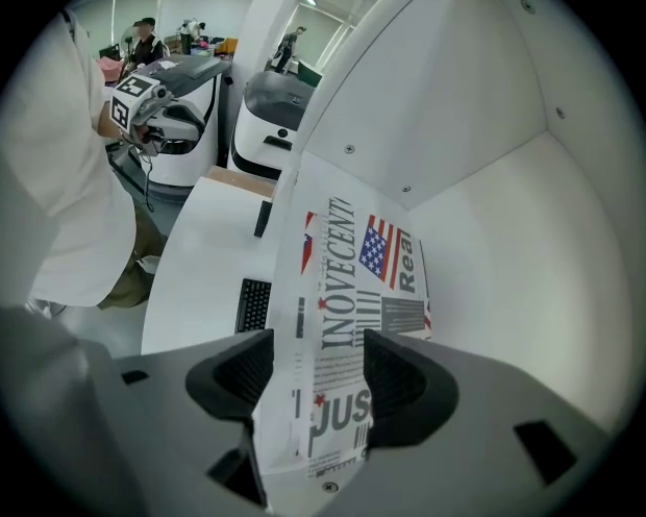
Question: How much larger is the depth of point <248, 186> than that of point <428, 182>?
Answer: around 19.3 inches

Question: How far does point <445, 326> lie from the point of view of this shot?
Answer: around 7.3 inches

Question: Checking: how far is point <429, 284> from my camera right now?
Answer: around 8.9 inches

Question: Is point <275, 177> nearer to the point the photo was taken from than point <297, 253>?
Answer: no

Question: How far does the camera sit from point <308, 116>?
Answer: around 6.2 inches

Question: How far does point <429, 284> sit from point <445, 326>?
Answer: around 2.8 inches

